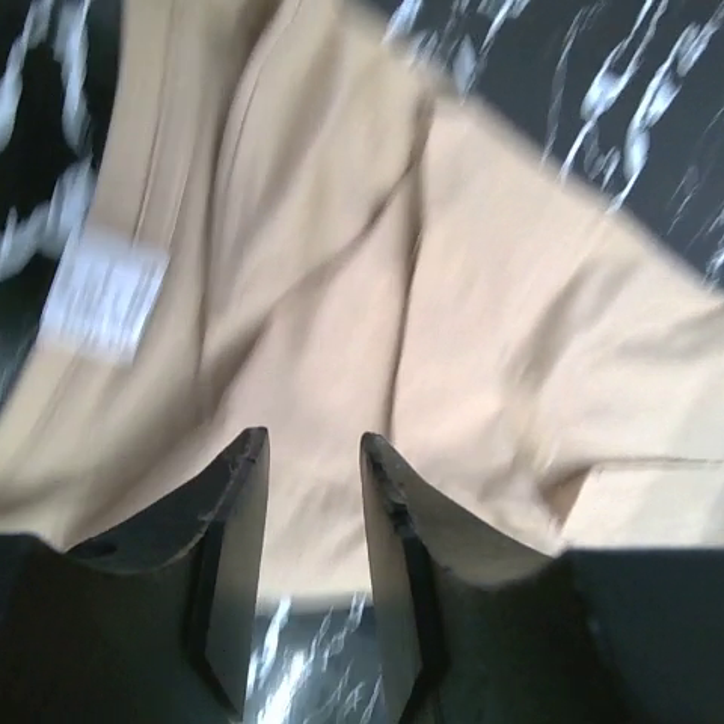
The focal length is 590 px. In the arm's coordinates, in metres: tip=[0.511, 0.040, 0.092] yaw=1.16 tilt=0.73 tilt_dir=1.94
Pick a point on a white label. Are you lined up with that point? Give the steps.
White label: pixel (106, 282)
Going straight down, the gripper lands at: (205, 356)
Offset right in the image: about -0.032 m
Offset up in the image: about 0.031 m
Image right, in the arm's axes = (cos(yaw), sin(yaw)) = (cos(1.16), sin(1.16)) = (0.399, 0.917)
Image up, in the arm's axes = (-sin(yaw), cos(yaw)) = (-0.917, 0.399)
Move = offset right * image right + offset up * image up = -0.032 * (0.399, 0.917) + 0.031 * (-0.917, 0.399) = (-0.041, -0.017) m
Goal = tip + move = (0.511, 0.040) + (-0.041, -0.017) = (0.470, 0.023) m
Distance to move = sqrt((-0.041)^2 + (-0.017)^2) = 0.044 m
Lined up (within 0.02 m)? 0.044 >= 0.02, so no
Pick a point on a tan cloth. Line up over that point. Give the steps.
Tan cloth: pixel (385, 270)
Going straight down, the gripper lands at: (205, 356)
Offset right in the image: about 0.076 m
Offset up in the image: about 0.022 m
Image right, in the arm's axes = (cos(yaw), sin(yaw)) = (cos(1.16), sin(1.16)) = (0.399, 0.917)
Image up, in the arm's axes = (-sin(yaw), cos(yaw)) = (-0.917, 0.399)
Move = offset right * image right + offset up * image up = 0.076 * (0.399, 0.917) + 0.022 * (-0.917, 0.399) = (0.010, 0.078) m
Goal = tip + move = (0.511, 0.040) + (0.010, 0.078) = (0.521, 0.118) m
Distance to move = sqrt(0.010^2 + 0.078^2) = 0.079 m
Already lined up (within 0.02 m)? 0.079 >= 0.02, so no
